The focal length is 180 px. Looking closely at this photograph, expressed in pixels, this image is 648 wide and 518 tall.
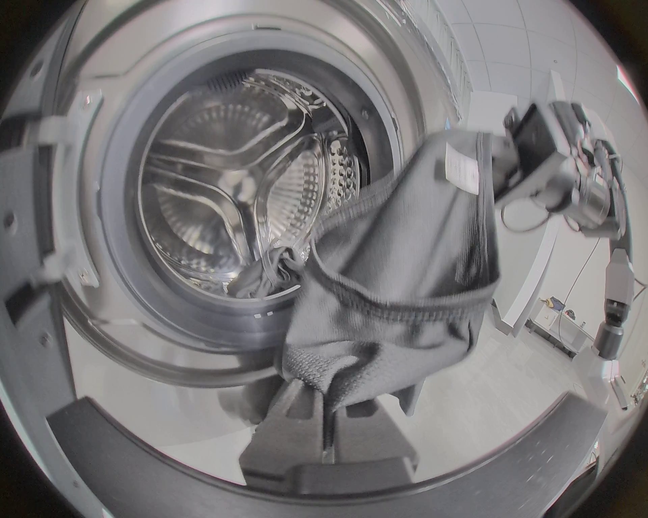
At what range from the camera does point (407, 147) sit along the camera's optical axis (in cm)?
21.7

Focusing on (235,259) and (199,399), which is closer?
(199,399)

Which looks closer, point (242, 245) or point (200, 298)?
point (200, 298)

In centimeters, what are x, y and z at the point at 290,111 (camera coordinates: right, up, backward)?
(-8.1, 36.4, -35.1)

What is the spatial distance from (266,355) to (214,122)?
458 mm

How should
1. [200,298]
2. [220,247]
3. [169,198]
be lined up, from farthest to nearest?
[220,247] → [169,198] → [200,298]

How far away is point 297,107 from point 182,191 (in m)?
0.337

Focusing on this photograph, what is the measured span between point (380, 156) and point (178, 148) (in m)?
0.388

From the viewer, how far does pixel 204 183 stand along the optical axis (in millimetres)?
313

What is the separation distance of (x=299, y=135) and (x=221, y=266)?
0.408 m

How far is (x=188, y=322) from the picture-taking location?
0.457ft

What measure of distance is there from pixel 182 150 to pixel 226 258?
0.286 metres

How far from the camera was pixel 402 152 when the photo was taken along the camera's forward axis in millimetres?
214

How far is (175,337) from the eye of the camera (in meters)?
0.128

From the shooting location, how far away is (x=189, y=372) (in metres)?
0.147

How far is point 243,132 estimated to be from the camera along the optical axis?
321mm

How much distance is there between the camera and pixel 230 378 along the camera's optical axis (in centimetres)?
18.9

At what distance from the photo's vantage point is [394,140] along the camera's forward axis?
0.186 m

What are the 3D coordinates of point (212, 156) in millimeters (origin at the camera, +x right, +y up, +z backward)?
(-237, 217, -302)

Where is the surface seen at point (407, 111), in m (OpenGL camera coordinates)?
(0.115, 0.203, -0.181)

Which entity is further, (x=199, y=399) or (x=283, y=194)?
(x=283, y=194)

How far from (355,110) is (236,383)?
388 millimetres

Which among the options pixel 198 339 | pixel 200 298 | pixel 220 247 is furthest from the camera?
pixel 220 247
